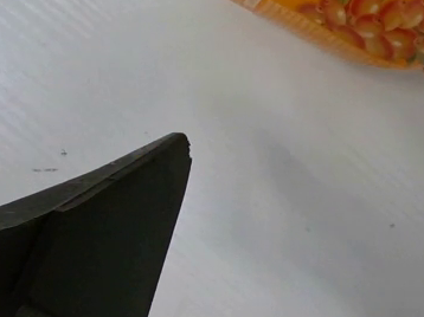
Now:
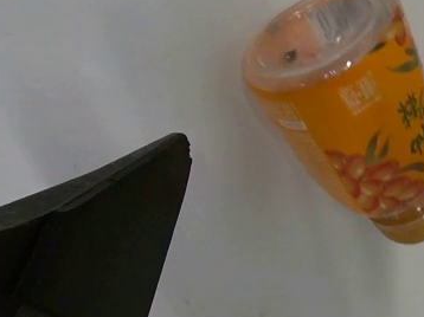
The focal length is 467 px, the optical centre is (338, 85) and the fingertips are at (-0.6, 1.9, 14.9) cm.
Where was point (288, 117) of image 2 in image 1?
out of view
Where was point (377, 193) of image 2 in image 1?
[379, 31]
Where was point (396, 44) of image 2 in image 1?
out of view
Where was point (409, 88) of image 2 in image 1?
out of view
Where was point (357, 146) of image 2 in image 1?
out of view
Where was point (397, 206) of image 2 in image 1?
[415, 38]
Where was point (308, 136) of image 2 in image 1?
[272, 3]
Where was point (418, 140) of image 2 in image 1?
out of view
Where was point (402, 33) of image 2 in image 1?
out of view
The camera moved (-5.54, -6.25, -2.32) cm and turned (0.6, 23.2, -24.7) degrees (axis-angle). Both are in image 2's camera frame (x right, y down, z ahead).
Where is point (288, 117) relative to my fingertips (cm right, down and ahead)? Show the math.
Same point in image 1: out of view, so can't triangulate
Estimated depth ≈ 15.5 cm
Right of the camera = (x - centre x) × depth / focal length = (288 - 338) × 15.5 / 467 = -1.7 cm
Down from the camera = (y - centre y) × depth / focal length = (117 - 85) × 15.5 / 467 = 1.1 cm
From the fingertips = (right, down, depth) - fingertips = (-1.7, 1.1, 15.5) - (-0.6, 1.9, 14.9) = (-1.1, -0.8, 0.6) cm
Between the fingers? maybe
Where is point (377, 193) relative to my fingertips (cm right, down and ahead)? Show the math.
Same point in image 1: (379, 31)
Lens distortion: small
With the camera's turn undone = (379, 31) rotated by (-0.6, -23.2, 24.7) degrees = (210, 15)
Shift in y = 15 - 193 = -178 px
Pixels from centre = 15 - 85 = -70 px
Depth = (focal length × move down - pixels from centre × move ahead) / shift = (467 × (-6.25) - (-70) × (-2.32)) / (-178) = (-2918.75 - 162.4) / (-178) = -3081.15 / (-178) = 17.3 cm
Right of the camera = (x - centre x) × depth / focal length = (377 - 338) × 17.3 / 467 = 1.4 cm
Down from the camera = (y - centre y) × depth / focal length = (193 - 85) × 17.3 / 467 = 4.0 cm
From the fingertips = (right, down, depth) - fingertips = (1.4, 4.0, 17.3) - (-0.6, 1.9, 14.9) = (2.0, 2.1, 2.4) cm
Between the fingers? no
